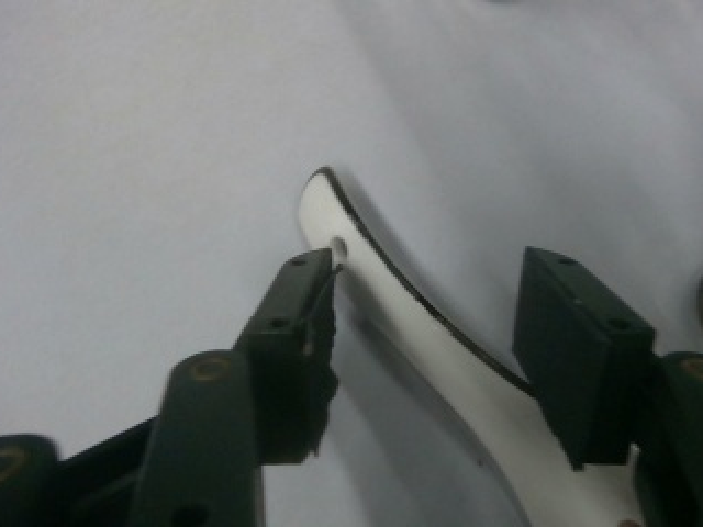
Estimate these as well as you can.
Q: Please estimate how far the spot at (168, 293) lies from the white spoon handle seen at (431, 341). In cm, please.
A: 6.7
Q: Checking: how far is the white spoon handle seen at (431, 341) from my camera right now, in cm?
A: 10.4
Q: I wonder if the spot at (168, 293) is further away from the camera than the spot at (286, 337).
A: Yes
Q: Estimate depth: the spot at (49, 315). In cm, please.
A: 12.6
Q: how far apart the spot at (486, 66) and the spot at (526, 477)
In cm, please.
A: 9.7
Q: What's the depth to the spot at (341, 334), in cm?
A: 11.5
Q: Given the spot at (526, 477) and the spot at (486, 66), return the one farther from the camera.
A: spot at (486, 66)
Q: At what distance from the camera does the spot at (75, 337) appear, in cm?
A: 12.4
